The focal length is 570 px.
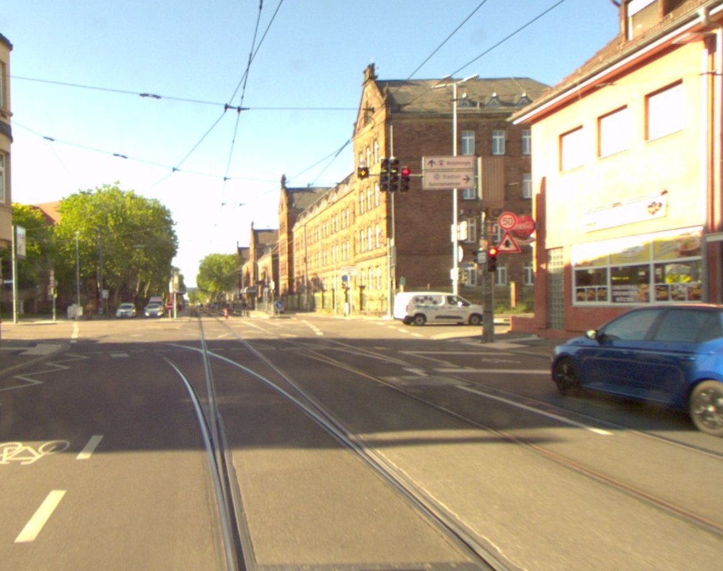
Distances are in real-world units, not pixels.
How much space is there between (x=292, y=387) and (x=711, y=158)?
10.9m

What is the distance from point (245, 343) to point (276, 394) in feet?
33.8

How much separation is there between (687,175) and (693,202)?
2.21 ft

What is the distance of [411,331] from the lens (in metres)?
27.3

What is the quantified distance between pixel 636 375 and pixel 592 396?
0.92 metres

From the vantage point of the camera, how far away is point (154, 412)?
7.73 m

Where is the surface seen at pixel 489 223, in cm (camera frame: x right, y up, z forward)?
(979, 517, 5496)

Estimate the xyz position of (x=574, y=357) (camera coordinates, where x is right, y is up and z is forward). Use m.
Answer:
(2.84, -1.07, 9.55)

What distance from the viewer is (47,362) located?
14.1 metres

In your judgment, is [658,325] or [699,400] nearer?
[699,400]

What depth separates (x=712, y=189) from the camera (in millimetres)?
15502

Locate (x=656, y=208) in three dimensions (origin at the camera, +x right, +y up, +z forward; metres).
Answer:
(6.74, 1.83, 16.93)

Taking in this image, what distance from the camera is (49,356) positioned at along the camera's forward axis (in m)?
15.5

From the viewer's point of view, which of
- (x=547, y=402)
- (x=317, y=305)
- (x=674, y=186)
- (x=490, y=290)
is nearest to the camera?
(x=547, y=402)

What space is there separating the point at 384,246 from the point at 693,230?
3776 centimetres

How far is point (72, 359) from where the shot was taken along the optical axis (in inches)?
584

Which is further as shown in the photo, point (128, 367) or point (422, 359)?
point (422, 359)

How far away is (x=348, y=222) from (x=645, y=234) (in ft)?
174

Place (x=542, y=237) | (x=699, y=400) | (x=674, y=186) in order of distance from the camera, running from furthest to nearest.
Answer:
(x=542, y=237) → (x=674, y=186) → (x=699, y=400)

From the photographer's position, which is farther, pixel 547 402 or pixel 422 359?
pixel 422 359

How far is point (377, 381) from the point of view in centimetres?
1103

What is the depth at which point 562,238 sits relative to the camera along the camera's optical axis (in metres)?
20.5

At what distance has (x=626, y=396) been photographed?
8.50 m
